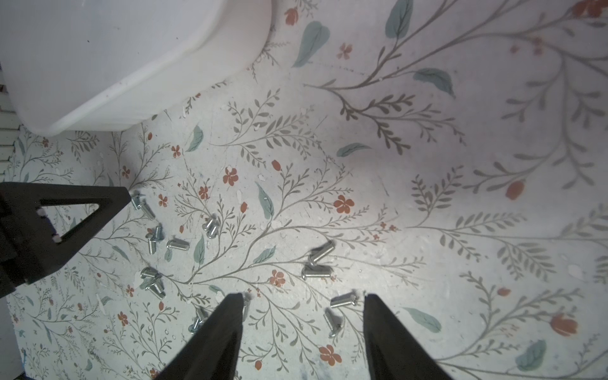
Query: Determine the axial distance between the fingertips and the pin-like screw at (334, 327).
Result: 4.6 cm.
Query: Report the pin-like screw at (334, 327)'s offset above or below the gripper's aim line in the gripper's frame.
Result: Down: 8.9 cm.
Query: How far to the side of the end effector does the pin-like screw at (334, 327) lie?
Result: Right: 2.7 cm.
